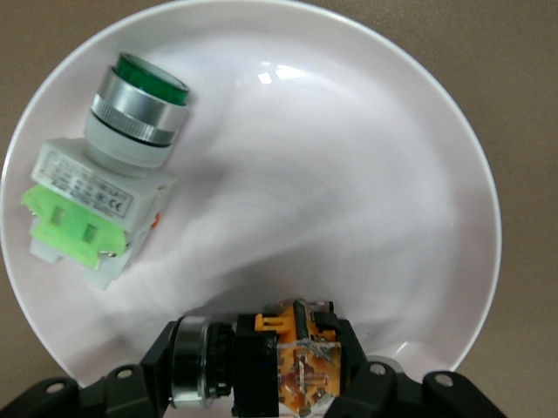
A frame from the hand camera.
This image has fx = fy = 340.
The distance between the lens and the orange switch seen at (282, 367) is 12.4 centimeters.
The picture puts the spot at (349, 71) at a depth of 11.3 centimeters.
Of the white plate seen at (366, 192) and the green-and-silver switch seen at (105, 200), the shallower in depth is the green-and-silver switch.
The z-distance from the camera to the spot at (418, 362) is 14.1 centimeters.
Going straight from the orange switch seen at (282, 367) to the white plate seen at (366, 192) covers 7.2 centimeters.
